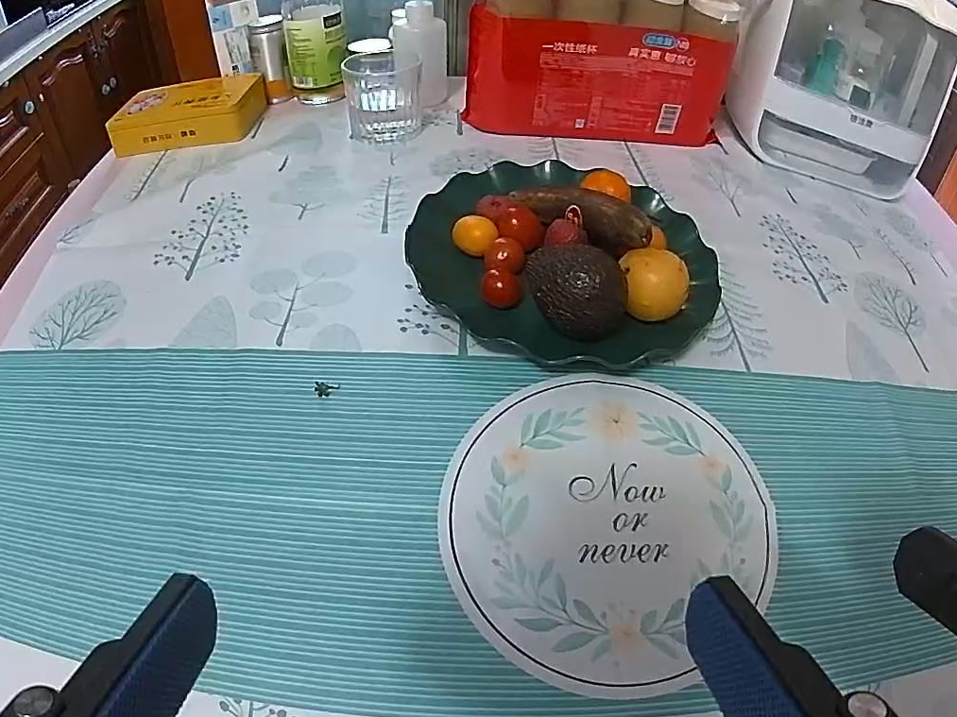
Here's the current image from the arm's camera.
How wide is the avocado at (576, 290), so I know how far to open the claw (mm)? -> 59 millimetres
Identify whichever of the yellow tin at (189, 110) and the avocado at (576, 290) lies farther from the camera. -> the yellow tin
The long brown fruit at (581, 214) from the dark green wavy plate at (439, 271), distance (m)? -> 0.119 metres
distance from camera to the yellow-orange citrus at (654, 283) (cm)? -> 36.6 centimetres
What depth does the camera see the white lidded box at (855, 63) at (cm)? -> 43.5 centimetres
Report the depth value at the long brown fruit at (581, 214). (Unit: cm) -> 41.7 centimetres
